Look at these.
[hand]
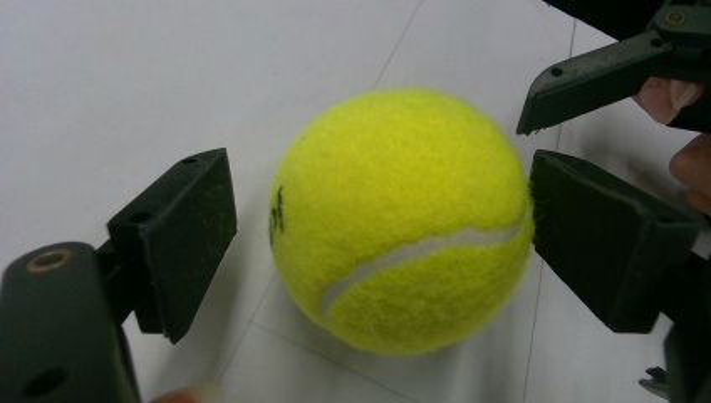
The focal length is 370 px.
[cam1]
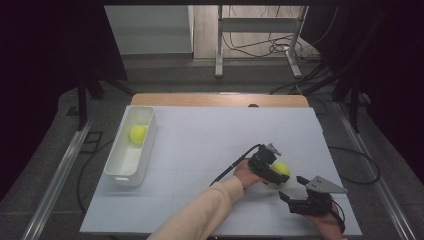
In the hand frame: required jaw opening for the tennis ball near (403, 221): 2.2 in
